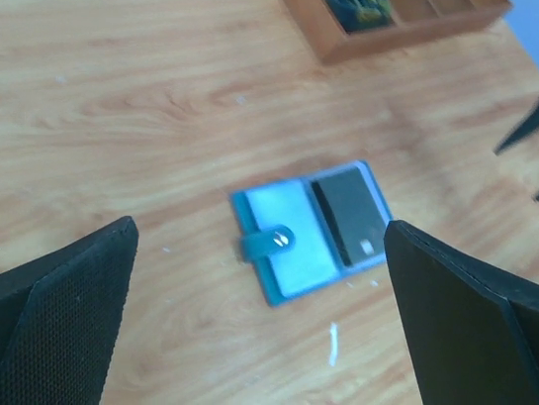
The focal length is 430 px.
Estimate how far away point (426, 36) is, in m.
0.56
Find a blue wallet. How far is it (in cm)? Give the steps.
Pixel: (303, 251)
Edge pixels: (294, 179), (334, 281)
Span in pixels = sqrt((334 - 294)**2 + (281 - 179)**2) = 110 px
Real span ~ 9.9 cm
Depth = focal length * real span / span in pixels = 430 * 9.9 / 110 = 38.7 cm
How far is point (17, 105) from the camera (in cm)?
34.8
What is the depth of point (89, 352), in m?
0.11
